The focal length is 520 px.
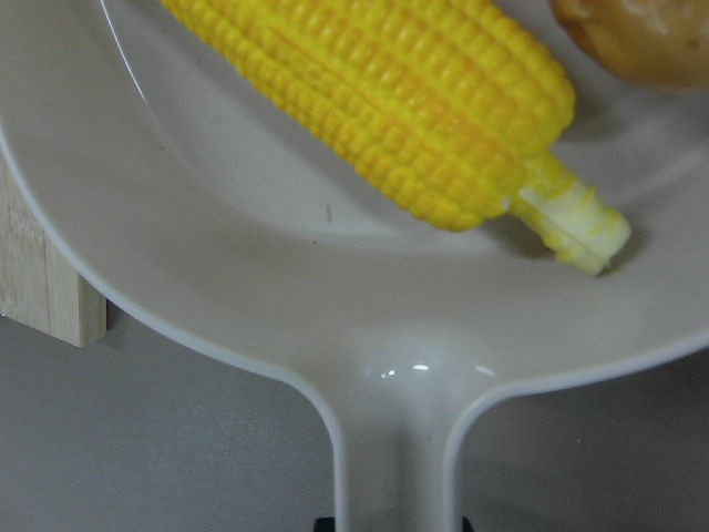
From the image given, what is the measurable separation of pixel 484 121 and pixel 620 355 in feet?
0.196

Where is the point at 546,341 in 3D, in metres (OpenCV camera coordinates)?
(0.047, 0.018, 0.128)

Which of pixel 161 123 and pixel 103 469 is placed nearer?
pixel 161 123

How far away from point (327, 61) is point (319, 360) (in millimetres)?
78

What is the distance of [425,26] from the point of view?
0.391 feet

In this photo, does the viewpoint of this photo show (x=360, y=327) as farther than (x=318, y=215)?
No

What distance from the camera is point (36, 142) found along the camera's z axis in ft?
0.506

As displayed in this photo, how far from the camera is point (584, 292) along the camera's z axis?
0.137 m

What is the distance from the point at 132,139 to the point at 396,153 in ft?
0.363

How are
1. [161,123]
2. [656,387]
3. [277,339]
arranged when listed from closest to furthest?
[277,339], [656,387], [161,123]

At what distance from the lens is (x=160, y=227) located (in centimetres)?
17.2

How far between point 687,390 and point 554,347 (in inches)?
2.85

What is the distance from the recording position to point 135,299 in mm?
139

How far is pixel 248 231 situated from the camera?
0.190 meters

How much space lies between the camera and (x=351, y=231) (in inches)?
7.31

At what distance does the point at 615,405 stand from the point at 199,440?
190mm

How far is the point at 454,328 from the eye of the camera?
0.147 meters

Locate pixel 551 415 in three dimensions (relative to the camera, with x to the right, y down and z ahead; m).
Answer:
(0.070, 0.052, 0.183)

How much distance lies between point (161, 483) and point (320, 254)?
7.10 inches

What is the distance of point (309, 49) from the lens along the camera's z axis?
0.127 meters

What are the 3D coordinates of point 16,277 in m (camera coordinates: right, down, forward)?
(-0.166, 0.004, 0.251)

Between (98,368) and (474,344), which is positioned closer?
(474,344)

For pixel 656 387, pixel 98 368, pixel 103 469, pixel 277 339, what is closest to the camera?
pixel 277 339
